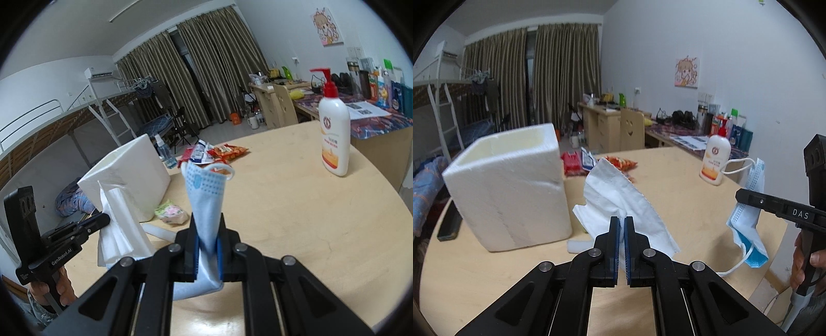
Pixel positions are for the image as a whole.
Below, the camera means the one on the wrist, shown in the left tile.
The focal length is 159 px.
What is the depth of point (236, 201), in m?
0.296
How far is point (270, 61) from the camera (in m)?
2.189
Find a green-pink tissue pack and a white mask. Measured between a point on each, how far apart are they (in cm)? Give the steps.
Green-pink tissue pack: pixel (172, 213), depth ≈ 29.3 cm
White mask: pixel (116, 220), depth ≈ 18.7 cm
Difference across the image ≈ 5.9 cm
Depth difference = 29.3 - 18.7 = 10.6 cm
Straight-line distance = sqrt(difference across the image^2 + depth difference^2) = sqrt(5.9^2 + 10.6^2) = 12.1 cm
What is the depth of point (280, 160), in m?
0.348
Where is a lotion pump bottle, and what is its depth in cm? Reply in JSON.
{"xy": [334, 129], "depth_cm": 18.9}
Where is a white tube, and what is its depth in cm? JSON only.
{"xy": [157, 232], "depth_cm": 29.4}
